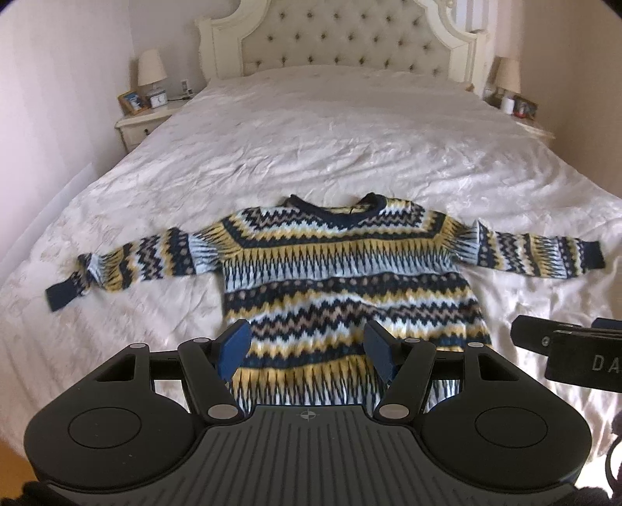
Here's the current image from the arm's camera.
- How far does the surface at (240,82) lie from the point of view of this shot in metres? No need to be exact. Answer in a sentence.
- The depth of the surface at (240,82) is 1.4 m.
- Let me know the depth of the surface at (225,78). Measure in metres. No need to be exact. Answer in a sentence.
- Looking through the camera, the surface at (225,78) is about 1.5 m away.
- The surface at (397,153) to the surface at (320,18), how far in metres? No need to be exact. Answer in a sentence.
- Going straight from the surface at (397,153) to the surface at (320,18) covers 1.2 m.
- Work out whether the surface at (488,130) or the surface at (320,18) is the more distant one. Answer in a sentence.
- Of the surface at (488,130) and the surface at (320,18), the one sitting further away is the surface at (320,18).
